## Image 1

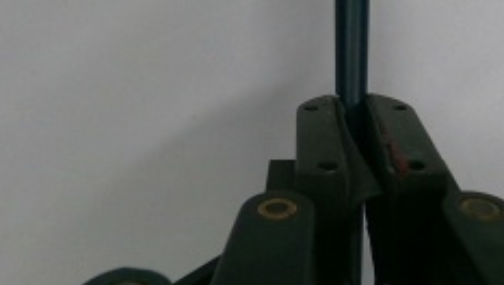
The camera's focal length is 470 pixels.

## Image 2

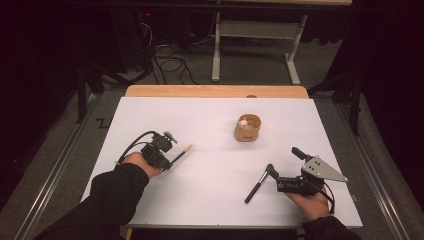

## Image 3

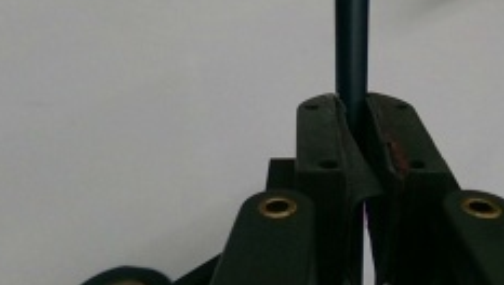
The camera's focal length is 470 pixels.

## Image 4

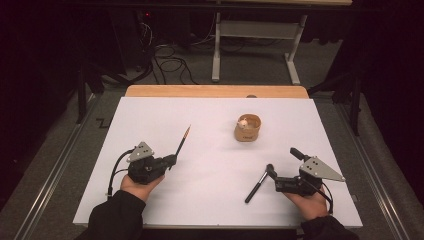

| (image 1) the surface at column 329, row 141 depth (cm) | 8.1 |
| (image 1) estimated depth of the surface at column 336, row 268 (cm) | 7.6 |
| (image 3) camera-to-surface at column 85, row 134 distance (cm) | 19.6 |
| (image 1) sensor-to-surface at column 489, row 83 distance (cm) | 11.8 |
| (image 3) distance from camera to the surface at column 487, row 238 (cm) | 6.2 |
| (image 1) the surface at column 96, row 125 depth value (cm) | 12.8 |
